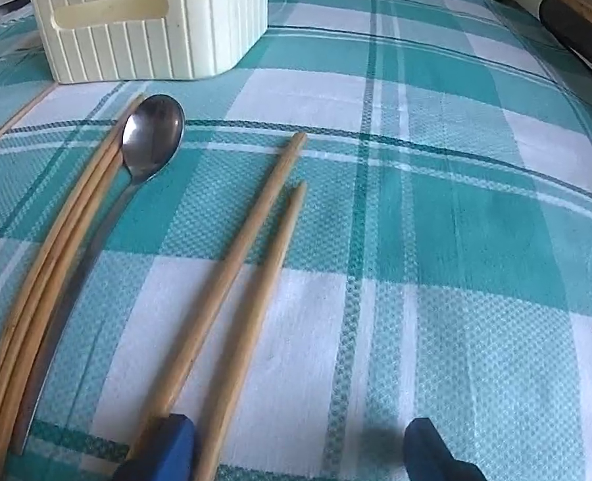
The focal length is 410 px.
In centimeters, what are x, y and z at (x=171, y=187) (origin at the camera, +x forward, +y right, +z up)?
(18.5, -5.9, 2.6)

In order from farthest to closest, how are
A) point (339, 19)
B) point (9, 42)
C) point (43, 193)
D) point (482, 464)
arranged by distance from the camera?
point (9, 42) > point (339, 19) > point (43, 193) > point (482, 464)

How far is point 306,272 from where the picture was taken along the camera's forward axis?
155 millimetres

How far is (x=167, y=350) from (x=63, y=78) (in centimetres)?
25.7

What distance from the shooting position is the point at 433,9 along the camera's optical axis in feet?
1.385

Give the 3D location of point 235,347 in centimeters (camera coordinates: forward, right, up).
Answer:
(13.3, -2.1, -3.6)

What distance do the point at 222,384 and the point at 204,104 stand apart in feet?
0.574

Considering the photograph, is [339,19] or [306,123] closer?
[306,123]

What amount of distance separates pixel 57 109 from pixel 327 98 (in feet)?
0.612

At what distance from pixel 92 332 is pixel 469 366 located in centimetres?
13.9

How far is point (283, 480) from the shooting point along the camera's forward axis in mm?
105

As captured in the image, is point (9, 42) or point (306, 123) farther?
point (9, 42)

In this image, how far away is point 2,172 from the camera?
0.656 feet

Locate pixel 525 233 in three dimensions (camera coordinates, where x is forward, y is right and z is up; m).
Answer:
(0.176, 0.112, 0.008)

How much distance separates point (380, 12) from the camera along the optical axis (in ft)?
1.254

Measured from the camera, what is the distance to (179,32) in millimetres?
229

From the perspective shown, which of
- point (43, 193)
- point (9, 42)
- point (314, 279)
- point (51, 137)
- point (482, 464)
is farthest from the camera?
point (9, 42)

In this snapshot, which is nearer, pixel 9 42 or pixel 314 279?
pixel 314 279

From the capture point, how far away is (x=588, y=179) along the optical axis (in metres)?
0.215

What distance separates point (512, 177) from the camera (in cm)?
20.4

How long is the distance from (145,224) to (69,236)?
3.6 centimetres

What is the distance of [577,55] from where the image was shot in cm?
38.7

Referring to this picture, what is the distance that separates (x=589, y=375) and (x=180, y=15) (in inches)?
11.34
